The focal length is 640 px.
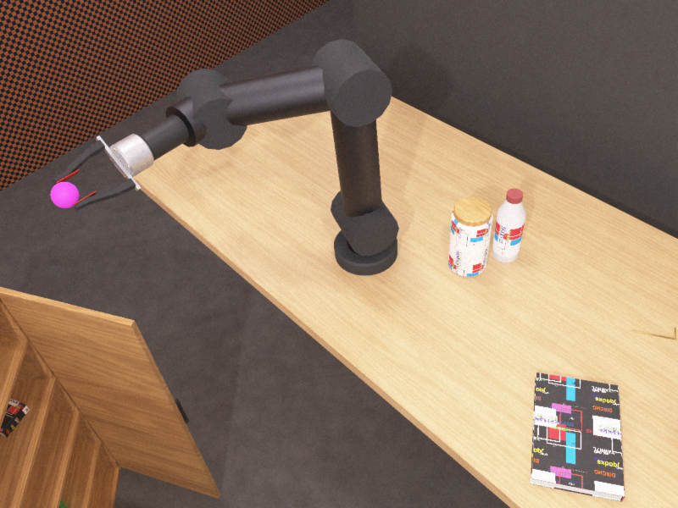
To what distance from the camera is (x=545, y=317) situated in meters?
1.183

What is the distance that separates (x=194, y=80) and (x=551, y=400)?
808mm

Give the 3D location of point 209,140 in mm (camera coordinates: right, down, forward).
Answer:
(-223, -195, 1099)

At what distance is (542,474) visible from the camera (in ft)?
3.152

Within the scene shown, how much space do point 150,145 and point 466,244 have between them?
1.936 feet

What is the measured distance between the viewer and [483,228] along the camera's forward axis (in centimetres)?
116.8

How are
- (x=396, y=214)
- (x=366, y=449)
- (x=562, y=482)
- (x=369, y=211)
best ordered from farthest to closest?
1. (x=366, y=449)
2. (x=396, y=214)
3. (x=369, y=211)
4. (x=562, y=482)

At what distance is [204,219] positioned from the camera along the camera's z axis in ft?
4.723

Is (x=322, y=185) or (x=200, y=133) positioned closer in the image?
(x=200, y=133)

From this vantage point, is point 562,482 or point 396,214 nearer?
point 562,482

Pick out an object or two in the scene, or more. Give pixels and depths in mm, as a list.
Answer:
- ball [64,195]: 950 mm
- book [577,437]: 998 mm
- bottle [509,227]: 1215 mm
- jar [469,236]: 1179 mm

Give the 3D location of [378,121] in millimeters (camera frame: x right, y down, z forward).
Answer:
(102, -344, 1653)

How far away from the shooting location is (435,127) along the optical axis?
5.306 ft

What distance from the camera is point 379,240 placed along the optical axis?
1.235m

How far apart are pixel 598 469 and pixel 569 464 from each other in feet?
0.140

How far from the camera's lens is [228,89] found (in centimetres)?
107.1

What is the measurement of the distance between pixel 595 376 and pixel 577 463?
181 mm

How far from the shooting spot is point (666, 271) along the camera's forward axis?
1239 mm
